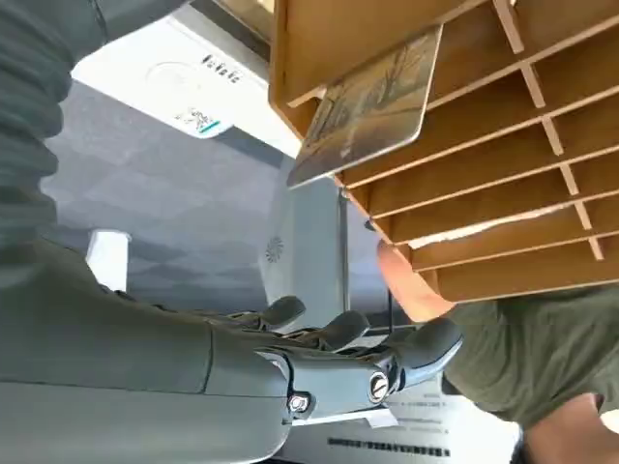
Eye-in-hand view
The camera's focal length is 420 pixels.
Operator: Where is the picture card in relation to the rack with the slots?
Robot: The picture card is at the edge of the wooden rack, sticking out of it.
Operator: So which is further, the picture card near x=369, y=101 or the point near x=181, y=82?
Robot: The point near x=181, y=82
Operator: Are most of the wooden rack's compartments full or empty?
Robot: Mostly empty
Operator: If I'm looking through this camera, how far away is the spot at x=103, y=250 (m)?
Robot: 2.62m
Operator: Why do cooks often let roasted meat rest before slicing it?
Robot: Resting helps the meat hold on to its juices when it is cut.
Operator: Does the spot at x=328, y=304 lie beyond 0.8m of the camera? Reply YES or NO.
Robot: YES
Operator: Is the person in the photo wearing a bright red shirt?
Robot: No, the person's shirt is dark green.
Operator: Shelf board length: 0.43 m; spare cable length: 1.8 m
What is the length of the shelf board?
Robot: 0.43 m
